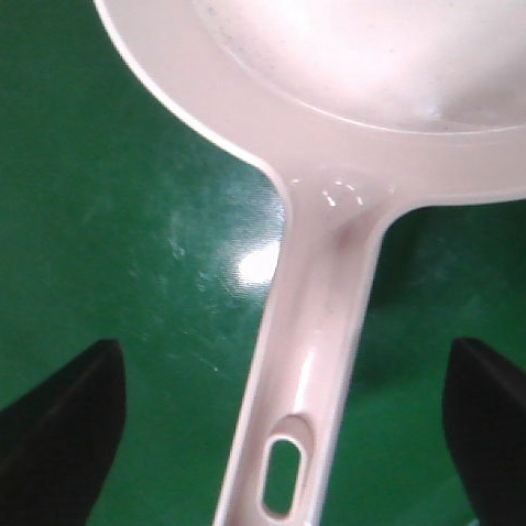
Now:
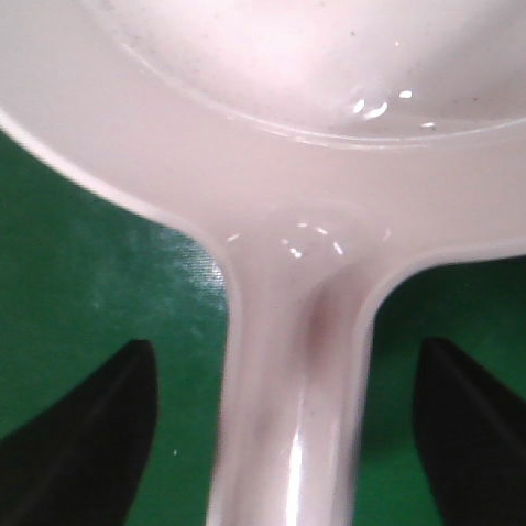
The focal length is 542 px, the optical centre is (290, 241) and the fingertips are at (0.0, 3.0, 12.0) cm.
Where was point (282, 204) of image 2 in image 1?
[326, 161]
